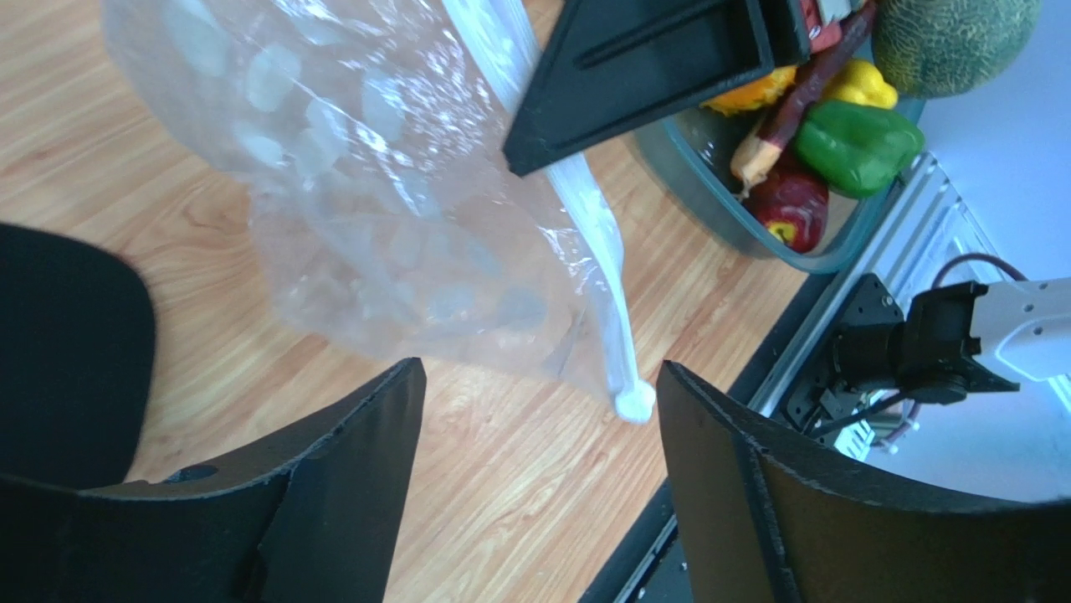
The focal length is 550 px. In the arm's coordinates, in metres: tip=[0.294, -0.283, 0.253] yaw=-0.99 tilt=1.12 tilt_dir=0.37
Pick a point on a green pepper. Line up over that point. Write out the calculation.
Green pepper: pixel (860, 141)
Where the gripper would land: (403, 398)
Offset right in the picture ≈ 0.329 m
Offset up in the picture ≈ 0.206 m
Picture right, in the arm's axes = (cos(yaw), sin(yaw)) = (cos(-0.99), sin(-0.99)) = (0.549, -0.836)
Picture up, in the arm's axes = (-sin(yaw), cos(yaw)) = (0.836, 0.549)
Move = offset right × picture right + offset up × picture up = 0.329 × (0.549, -0.836) + 0.206 × (0.836, 0.549) = (0.353, -0.162) m
New position = tip + move = (0.294, -0.283) + (0.353, -0.162) = (0.647, -0.445) m
Distance to move = √(0.353² + (-0.162)²) = 0.388 m
Lined up to begin with (within 0.02 m)? 0.388 ≥ 0.02, so no
